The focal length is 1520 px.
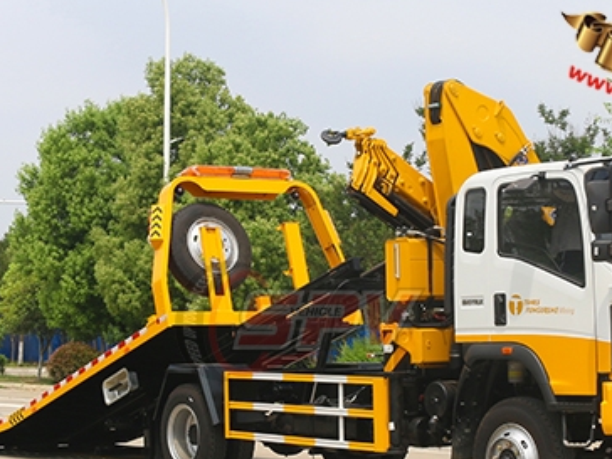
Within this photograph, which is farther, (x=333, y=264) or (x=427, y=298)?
(x=333, y=264)

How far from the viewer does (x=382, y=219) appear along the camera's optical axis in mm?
14140

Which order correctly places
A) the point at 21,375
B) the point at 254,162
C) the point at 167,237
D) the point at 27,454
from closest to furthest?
the point at 167,237, the point at 27,454, the point at 254,162, the point at 21,375

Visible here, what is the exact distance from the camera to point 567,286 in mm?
11307

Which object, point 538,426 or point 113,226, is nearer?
point 538,426

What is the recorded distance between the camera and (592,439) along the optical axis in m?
11.3

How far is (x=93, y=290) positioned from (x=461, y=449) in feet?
101

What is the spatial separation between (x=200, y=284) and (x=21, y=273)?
30.6 m

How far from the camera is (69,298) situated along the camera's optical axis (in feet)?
139

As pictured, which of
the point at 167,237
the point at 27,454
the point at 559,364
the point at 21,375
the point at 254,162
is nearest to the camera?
the point at 559,364

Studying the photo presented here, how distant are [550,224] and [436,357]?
186 cm

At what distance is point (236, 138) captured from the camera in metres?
39.5

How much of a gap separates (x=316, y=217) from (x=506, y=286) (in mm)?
4843

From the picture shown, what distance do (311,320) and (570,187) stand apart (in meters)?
3.76

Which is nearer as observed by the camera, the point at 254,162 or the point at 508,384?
the point at 508,384

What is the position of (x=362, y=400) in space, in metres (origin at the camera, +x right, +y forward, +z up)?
(0.49, 13.26, -1.50)

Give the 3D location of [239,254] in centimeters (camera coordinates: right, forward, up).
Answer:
(-71, 1633, -27)

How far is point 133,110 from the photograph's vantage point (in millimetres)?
41374

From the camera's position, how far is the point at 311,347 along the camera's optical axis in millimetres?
14353

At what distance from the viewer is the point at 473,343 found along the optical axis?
1217 cm

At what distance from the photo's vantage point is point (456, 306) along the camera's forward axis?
12.4 m

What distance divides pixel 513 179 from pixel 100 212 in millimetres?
31491

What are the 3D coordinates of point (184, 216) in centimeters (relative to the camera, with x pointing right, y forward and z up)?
(-128, 1602, 14)
